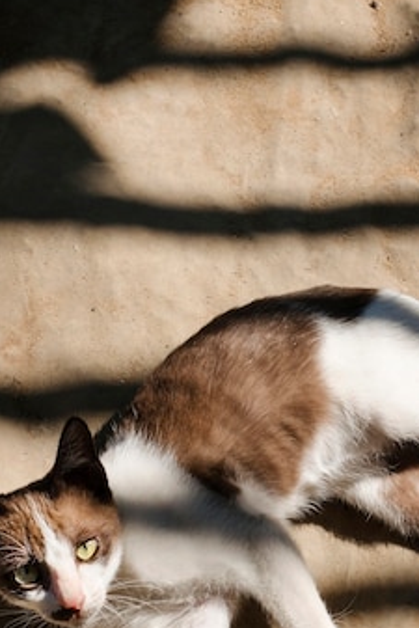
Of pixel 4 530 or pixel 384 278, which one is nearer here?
pixel 4 530

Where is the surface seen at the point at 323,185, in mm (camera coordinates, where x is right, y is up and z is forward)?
(366, 412, 3199)

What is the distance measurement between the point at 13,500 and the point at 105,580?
0.29 metres

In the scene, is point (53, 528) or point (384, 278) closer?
point (53, 528)

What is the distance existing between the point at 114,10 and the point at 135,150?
21.7 inches

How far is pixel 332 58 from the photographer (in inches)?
133

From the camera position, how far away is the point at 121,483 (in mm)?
2505

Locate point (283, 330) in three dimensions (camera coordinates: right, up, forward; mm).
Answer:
(201, -46, 2650)

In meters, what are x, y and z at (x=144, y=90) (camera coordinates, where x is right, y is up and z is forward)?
(-0.22, 0.74, 3.35)

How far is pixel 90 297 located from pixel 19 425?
0.45m

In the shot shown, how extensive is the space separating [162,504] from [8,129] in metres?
1.43

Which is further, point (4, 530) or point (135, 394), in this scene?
point (135, 394)

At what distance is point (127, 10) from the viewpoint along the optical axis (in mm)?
3462

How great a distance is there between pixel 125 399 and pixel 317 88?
1.25 meters

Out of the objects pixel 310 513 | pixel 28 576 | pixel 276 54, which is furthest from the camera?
pixel 276 54

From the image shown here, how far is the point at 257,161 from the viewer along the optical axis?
10.6ft

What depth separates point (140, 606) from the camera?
2.47 metres

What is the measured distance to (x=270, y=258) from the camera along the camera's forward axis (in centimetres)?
309

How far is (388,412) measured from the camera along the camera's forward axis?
8.65 feet

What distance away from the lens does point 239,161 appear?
10.7 feet

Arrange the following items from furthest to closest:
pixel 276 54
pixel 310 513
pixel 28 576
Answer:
pixel 276 54 > pixel 310 513 > pixel 28 576

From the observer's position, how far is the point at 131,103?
333 centimetres

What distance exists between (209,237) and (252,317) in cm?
52
